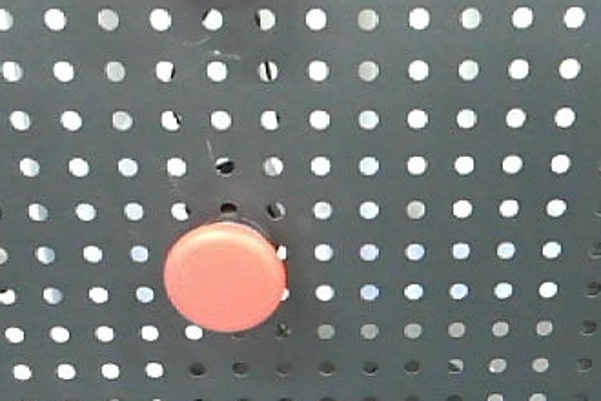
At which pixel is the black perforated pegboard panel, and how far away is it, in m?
(550, 155), 0.294 m
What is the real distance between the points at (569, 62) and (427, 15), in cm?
4.7
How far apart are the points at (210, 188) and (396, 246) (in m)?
0.066
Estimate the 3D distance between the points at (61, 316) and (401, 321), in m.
0.121
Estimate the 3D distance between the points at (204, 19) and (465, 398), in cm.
16.3
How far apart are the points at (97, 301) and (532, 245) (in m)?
0.153
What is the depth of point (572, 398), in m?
0.338
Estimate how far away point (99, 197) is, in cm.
29.8
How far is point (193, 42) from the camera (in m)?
0.277
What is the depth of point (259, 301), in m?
0.292
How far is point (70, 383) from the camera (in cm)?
33.1
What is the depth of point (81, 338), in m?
0.322
